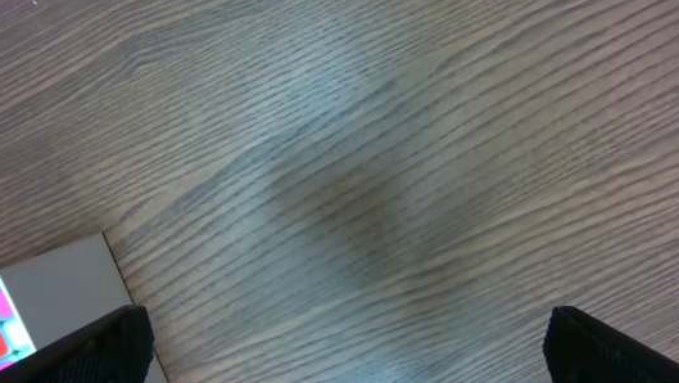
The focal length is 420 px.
Q1. From the camera, how far is point [248, 0]? (Unit: millimetres)
A1. About 273 millimeters.

Q2. Find the real distance, not the image one, between point [308, 249] and point [69, 31]. (Unit: millimetres)
A2. About 217 millimeters.

Q3. I need the actual distance from point [221, 319] to point [222, 334], not the on-screen one. (Unit: millimetres)
A3. About 11 millimeters.

